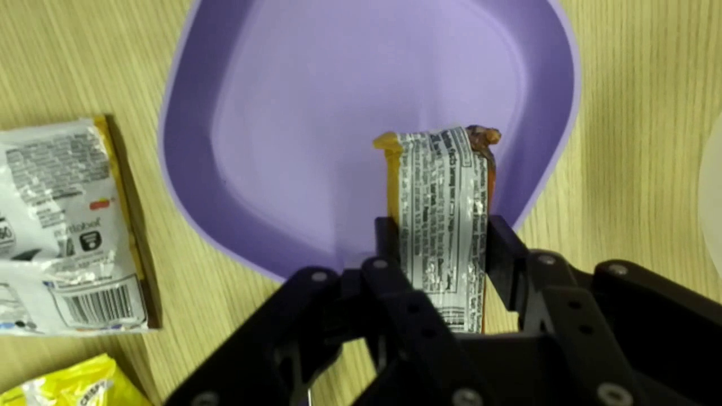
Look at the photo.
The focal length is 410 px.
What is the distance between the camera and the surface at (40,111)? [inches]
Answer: 8.9 in.
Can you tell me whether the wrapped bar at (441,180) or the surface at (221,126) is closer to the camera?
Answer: The wrapped bar at (441,180).
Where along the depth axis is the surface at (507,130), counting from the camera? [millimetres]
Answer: 224 mm.
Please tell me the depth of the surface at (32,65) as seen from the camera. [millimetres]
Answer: 220 mm.
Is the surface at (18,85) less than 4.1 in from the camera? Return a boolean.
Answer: False
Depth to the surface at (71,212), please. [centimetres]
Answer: 21.3 cm.
